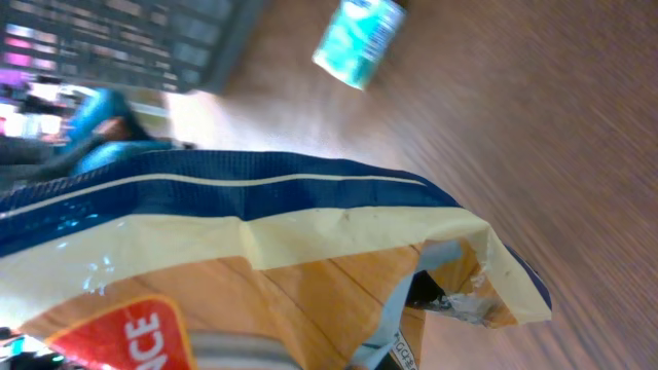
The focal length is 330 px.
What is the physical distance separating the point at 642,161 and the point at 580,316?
0.292 ft

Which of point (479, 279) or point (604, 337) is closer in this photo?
point (479, 279)

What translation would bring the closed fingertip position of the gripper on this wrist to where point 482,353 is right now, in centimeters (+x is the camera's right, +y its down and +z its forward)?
(10.4, 7.7, 12.4)

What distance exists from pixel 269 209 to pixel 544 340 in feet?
0.676

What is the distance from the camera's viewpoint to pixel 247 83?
1.565 ft

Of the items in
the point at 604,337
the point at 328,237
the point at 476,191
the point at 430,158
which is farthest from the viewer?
the point at 430,158

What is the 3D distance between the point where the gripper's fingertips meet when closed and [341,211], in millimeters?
35

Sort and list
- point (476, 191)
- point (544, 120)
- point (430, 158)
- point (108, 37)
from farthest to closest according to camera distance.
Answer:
1. point (108, 37)
2. point (430, 158)
3. point (476, 191)
4. point (544, 120)

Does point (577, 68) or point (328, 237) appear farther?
point (577, 68)

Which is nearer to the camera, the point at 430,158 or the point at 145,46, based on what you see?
the point at 430,158

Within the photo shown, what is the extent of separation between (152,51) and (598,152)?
18.85 inches

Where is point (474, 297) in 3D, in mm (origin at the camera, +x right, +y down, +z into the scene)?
(39, 30, 86)

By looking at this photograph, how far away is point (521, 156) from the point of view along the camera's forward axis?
0.213 metres

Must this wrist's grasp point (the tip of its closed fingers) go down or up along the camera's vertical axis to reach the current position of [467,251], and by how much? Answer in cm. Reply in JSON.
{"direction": "up", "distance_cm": 1.8}

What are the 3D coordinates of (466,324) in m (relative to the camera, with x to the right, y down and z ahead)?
(0.096, 0.096, 0.227)

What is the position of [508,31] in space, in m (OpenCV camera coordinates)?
(0.125, -0.104, 0.226)

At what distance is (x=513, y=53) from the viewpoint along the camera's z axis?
0.222 meters

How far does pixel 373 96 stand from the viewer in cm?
30.7

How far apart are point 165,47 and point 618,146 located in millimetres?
479

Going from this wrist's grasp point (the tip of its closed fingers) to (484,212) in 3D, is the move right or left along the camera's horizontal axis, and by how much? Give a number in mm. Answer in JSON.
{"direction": "right", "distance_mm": 108}

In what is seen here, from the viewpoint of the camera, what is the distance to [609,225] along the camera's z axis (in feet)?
0.588

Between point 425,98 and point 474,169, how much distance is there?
0.235ft

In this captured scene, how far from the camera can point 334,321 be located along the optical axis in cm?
6.5

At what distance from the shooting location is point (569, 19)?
0.661ft

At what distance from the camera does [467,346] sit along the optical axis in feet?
0.741

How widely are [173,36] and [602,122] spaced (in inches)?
18.02

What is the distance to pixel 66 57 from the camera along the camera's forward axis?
1.290 ft
